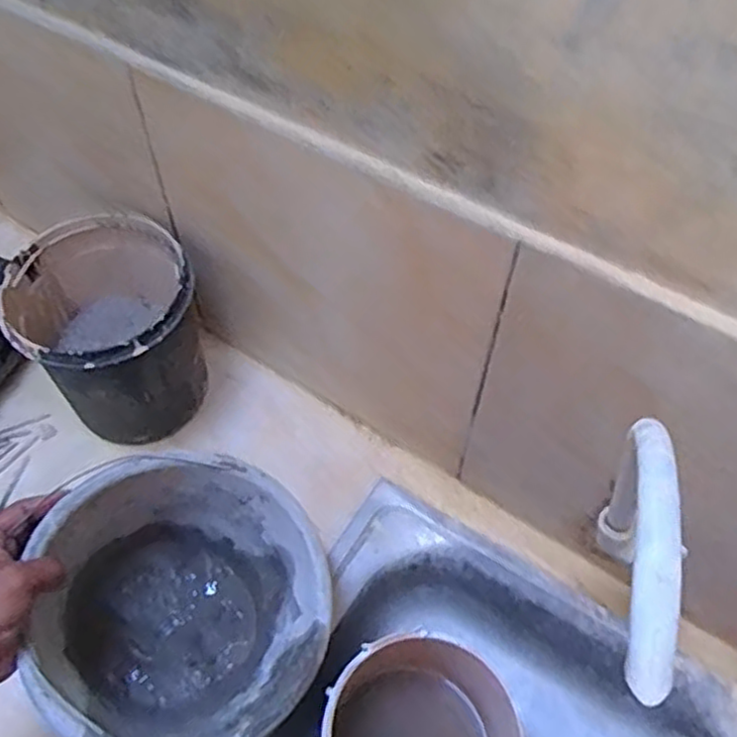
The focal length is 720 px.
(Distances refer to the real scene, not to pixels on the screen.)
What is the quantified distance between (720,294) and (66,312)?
697 millimetres

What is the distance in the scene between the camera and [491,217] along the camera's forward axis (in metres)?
0.53

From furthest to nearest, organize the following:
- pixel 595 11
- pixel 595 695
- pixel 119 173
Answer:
pixel 119 173 → pixel 595 695 → pixel 595 11

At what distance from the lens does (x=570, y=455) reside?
725 millimetres

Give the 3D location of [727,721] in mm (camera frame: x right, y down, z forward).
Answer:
(337, 331, 683)

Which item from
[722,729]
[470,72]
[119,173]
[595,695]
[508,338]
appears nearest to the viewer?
[470,72]

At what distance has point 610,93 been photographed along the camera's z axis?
1.342 ft

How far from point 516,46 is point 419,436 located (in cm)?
48.5

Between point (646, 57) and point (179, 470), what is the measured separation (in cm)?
48.4

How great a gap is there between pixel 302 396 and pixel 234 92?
1.303 feet

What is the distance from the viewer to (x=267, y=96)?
1.854 feet

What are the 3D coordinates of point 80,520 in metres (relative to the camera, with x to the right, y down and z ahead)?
(-0.244, 0.129, 0.606)

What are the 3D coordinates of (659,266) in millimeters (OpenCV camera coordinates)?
(193, -67, 479)

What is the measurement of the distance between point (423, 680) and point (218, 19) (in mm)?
654

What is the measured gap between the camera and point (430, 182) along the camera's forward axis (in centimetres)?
53.9

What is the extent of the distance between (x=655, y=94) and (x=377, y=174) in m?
0.23

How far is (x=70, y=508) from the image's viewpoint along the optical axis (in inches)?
23.24

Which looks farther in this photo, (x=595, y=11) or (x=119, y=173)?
(x=119, y=173)

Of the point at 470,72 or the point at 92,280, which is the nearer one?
the point at 470,72

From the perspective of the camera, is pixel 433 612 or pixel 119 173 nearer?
pixel 433 612

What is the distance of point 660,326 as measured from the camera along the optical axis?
505 millimetres

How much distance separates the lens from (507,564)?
2.563ft

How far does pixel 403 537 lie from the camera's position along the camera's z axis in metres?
0.79
